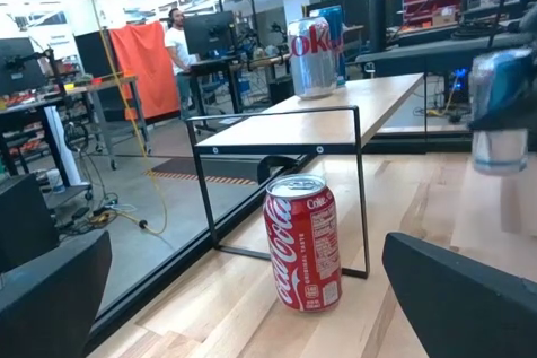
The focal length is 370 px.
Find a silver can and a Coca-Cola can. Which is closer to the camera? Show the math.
Silver can: pixel (314, 70), depth: about 57.7 cm
Coca-Cola can: pixel (300, 215), depth: about 30.9 cm
Comparison: 30.9 < 57.7
Answer: Coca-Cola can
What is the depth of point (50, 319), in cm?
7.4
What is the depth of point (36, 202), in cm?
251.6
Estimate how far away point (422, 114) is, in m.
0.72
